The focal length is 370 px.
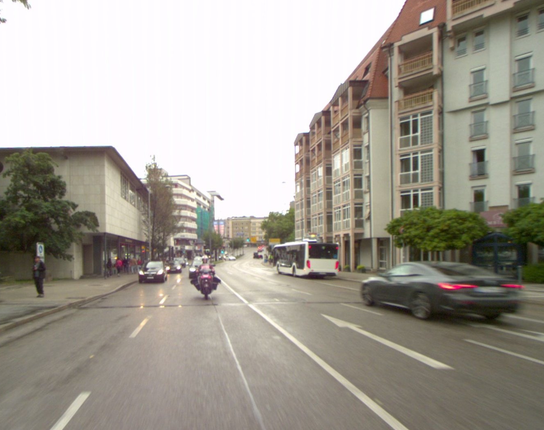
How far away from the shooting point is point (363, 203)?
3779 centimetres

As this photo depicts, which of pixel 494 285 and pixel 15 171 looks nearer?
pixel 494 285

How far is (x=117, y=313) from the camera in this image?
34.8 ft

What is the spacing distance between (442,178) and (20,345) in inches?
1173

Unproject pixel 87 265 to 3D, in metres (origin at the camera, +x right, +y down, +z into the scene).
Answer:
(-15.92, 4.18, 29.14)

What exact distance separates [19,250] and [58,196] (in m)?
4.82

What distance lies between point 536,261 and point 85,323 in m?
28.6

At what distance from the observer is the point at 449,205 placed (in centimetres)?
3060

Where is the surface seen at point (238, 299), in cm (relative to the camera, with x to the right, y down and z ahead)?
(-140, 328, 1409)

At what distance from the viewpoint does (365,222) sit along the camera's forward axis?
124ft

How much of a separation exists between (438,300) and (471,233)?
17.8 m

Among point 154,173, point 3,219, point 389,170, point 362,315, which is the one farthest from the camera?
point 154,173

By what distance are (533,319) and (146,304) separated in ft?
35.3

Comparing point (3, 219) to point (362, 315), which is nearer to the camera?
point (362, 315)

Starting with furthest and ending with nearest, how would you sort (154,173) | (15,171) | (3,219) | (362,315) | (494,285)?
(154,173), (3,219), (15,171), (362,315), (494,285)

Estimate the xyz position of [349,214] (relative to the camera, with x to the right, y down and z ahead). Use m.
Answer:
(6.99, 0.15, 38.70)

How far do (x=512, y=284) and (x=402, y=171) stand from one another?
2488 cm

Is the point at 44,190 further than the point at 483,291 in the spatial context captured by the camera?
Yes

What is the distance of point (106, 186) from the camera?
2600 centimetres

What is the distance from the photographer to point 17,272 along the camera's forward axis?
23.9 metres

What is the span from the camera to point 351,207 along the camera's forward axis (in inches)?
1483

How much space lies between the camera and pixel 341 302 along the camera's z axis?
1396 centimetres

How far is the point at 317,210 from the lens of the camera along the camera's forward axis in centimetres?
4734
